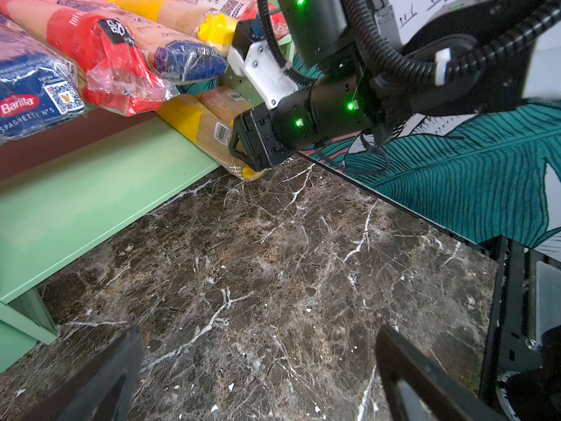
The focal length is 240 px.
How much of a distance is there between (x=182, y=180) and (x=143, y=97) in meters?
0.178

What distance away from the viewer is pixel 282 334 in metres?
0.360

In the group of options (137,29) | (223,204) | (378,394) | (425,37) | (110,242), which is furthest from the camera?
(223,204)

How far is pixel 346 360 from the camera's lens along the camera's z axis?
0.351 metres

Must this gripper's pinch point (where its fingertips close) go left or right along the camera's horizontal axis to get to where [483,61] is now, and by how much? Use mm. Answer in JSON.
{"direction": "right", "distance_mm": 121}

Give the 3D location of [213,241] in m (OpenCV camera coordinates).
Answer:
(-0.130, 0.054, 0.442)

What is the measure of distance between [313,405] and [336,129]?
314 millimetres

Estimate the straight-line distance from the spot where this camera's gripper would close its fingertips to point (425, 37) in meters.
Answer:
0.187

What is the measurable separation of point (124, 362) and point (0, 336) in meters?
0.331

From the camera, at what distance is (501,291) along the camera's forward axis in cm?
45.9

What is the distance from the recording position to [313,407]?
312 millimetres

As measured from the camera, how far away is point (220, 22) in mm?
252

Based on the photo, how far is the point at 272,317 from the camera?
373mm

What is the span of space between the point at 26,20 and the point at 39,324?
12.68 inches

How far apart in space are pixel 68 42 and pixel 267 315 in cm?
37.4

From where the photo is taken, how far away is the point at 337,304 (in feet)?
1.313

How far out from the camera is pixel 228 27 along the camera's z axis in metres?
0.259

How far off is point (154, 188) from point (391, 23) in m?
0.331

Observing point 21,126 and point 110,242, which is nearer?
point 21,126

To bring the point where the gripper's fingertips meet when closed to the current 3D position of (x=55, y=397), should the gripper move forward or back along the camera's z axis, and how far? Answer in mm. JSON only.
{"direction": "back", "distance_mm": 38}

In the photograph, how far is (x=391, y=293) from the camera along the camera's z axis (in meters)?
0.428

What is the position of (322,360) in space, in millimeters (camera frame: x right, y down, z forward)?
(57, 196, 346)

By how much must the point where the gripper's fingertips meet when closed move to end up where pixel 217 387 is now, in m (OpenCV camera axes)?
(-0.072, 0.167, 0.211)

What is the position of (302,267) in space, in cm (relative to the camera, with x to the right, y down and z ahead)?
(3.7, 9.5, 43.5)

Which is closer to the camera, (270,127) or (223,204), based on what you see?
(270,127)

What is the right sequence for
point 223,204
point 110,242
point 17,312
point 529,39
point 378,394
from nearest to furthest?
point 529,39, point 17,312, point 378,394, point 110,242, point 223,204

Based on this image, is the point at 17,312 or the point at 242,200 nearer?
the point at 17,312
